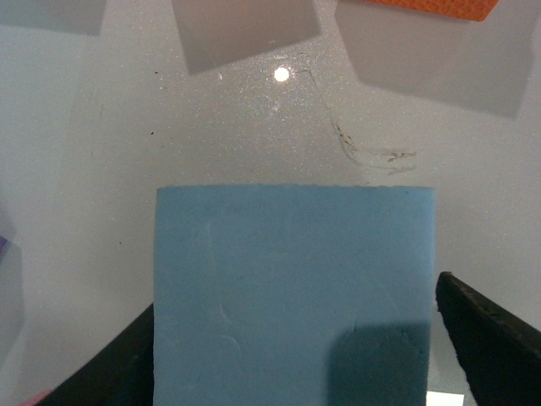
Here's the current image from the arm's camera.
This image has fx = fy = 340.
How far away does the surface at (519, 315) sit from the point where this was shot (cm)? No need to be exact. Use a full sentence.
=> From the lens, the surface at (519, 315) is about 12 cm away.
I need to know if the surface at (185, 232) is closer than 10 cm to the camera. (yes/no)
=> yes
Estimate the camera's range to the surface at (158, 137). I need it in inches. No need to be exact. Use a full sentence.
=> The surface at (158, 137) appears at a camera distance of 6 in.
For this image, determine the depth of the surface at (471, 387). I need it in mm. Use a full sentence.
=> The camera sees the surface at (471, 387) at a depth of 86 mm.
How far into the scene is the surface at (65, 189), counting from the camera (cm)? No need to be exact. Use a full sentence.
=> In camera coordinates, the surface at (65, 189) has a depth of 15 cm.
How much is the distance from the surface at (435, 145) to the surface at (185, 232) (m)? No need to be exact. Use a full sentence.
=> The vector from the surface at (435, 145) to the surface at (185, 232) has a length of 0.10 m.
